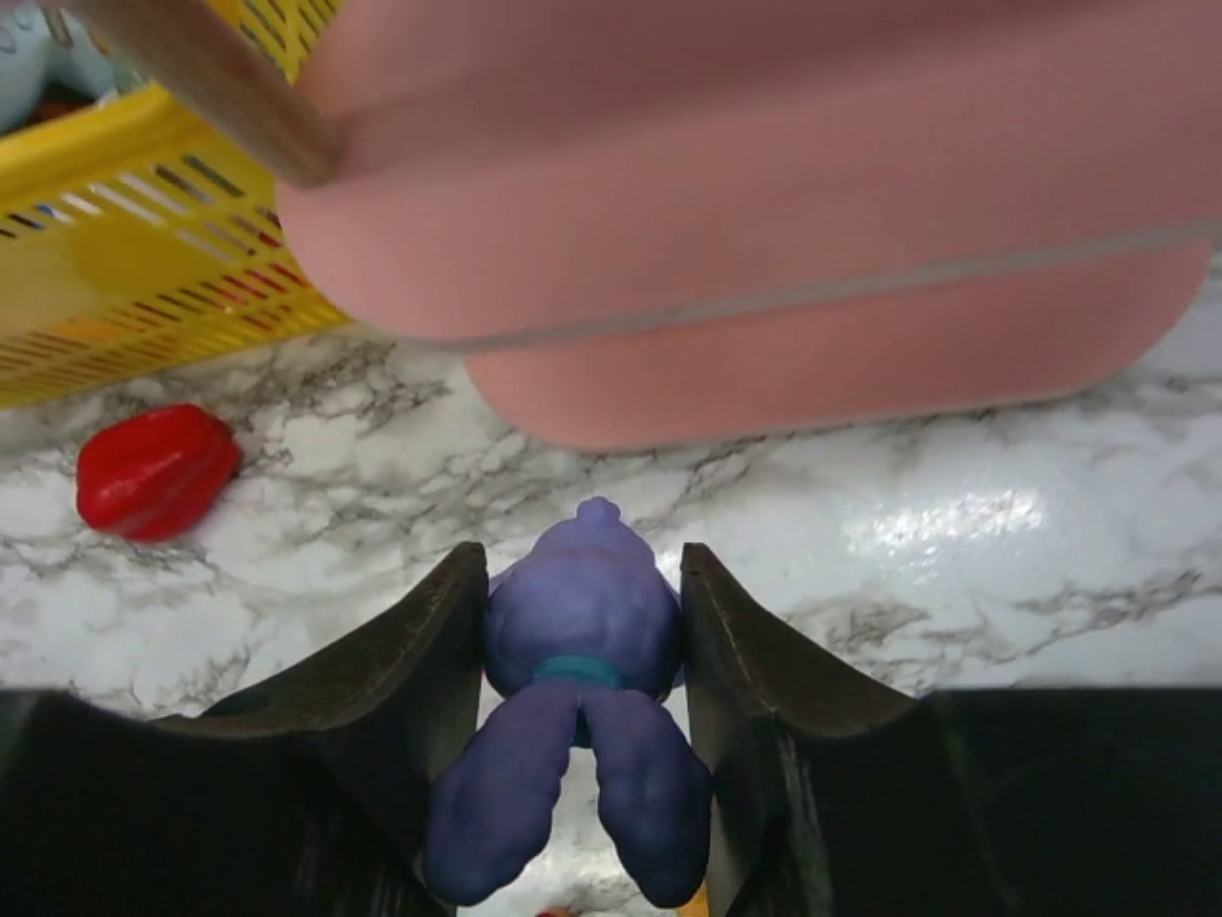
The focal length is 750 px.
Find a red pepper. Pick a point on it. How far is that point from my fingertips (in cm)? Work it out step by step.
Where the fingertips would meet: pixel (585, 562), depth: about 14.9 cm
Red pepper: pixel (155, 469), depth: about 46.0 cm
Ahead = object depth - fingertip depth = 46.0 - 14.9 = 31.1 cm
Right of the fingertips: about -27.9 cm
Down from the fingertips: about -1.6 cm
Total distance = sqrt(ahead^2 + right^2 + down^2) = sqrt(31.1^2 + (-27.9)^2 + (-1.6)^2) = 41.8 cm
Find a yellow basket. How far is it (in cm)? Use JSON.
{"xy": [146, 262], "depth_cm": 37.6}
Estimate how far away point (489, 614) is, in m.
0.127
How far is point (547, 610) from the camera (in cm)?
12.6
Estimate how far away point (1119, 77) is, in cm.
21.8
